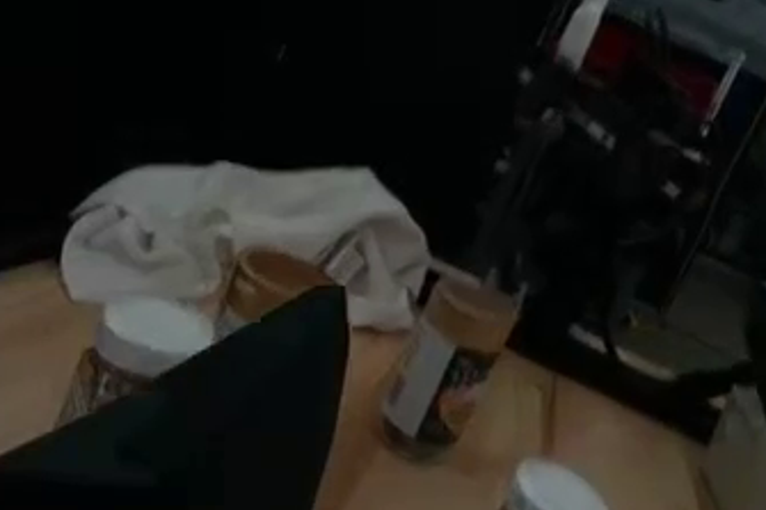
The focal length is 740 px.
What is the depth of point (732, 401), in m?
0.620
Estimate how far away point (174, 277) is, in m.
0.567
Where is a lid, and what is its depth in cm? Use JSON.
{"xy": [554, 504], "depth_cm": 30.2}
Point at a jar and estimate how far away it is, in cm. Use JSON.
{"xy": [467, 321], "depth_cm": 47.6}
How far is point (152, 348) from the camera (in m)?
0.286
